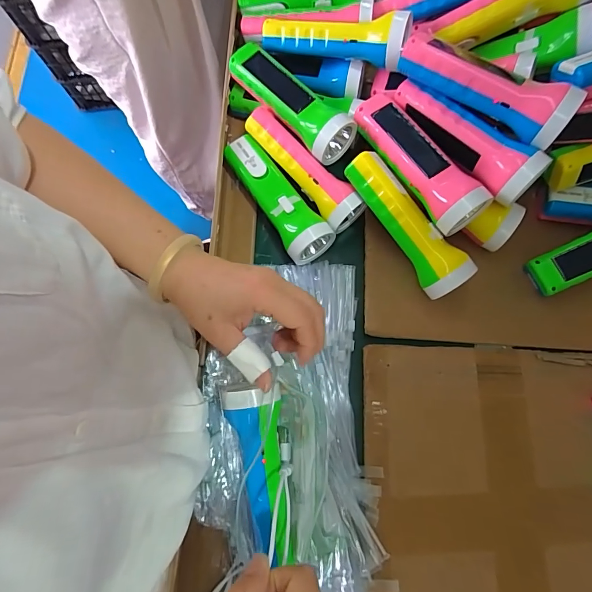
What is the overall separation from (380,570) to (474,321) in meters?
0.254

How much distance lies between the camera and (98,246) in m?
0.284

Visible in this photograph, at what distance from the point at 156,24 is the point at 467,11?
0.426 metres

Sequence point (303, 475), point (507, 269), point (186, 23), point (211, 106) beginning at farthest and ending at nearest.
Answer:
point (211, 106) > point (186, 23) > point (507, 269) > point (303, 475)

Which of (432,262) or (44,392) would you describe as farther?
(432,262)

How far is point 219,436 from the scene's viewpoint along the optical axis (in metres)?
0.354

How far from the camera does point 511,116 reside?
331 mm

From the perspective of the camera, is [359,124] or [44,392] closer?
[44,392]

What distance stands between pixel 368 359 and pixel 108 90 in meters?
0.612

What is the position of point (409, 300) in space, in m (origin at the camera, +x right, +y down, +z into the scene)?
(0.117, 0.005, 0.380)

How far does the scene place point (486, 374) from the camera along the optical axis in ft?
1.258

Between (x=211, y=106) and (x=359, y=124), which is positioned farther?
(x=211, y=106)

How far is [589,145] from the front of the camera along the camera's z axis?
1.189 feet

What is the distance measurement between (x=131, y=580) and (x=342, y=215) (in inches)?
14.15

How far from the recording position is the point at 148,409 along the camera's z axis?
0.907ft

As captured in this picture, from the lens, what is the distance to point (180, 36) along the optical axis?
55.1cm

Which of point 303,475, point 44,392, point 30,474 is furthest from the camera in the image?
point 303,475

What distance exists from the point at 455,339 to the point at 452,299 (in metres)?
0.042

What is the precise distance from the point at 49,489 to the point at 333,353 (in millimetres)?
249

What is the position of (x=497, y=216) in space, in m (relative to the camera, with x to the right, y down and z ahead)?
(0.197, -0.077, 0.362)

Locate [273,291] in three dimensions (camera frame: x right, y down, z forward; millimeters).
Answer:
(-17, -3, 279)

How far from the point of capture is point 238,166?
0.427 metres

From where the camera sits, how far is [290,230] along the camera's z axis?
39.7 centimetres
